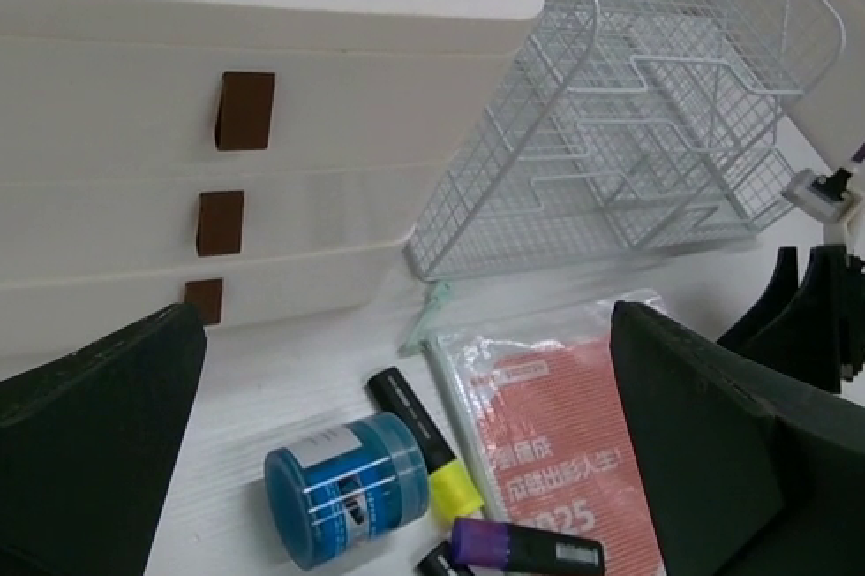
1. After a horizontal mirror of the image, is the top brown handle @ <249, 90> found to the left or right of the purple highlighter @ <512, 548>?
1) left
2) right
2
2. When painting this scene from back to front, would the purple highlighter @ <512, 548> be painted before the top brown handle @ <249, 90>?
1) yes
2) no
1
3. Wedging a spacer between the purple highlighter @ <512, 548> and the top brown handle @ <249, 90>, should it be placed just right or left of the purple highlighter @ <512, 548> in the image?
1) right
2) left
2
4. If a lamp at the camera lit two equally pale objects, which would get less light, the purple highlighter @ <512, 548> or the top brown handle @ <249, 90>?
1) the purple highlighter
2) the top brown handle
1
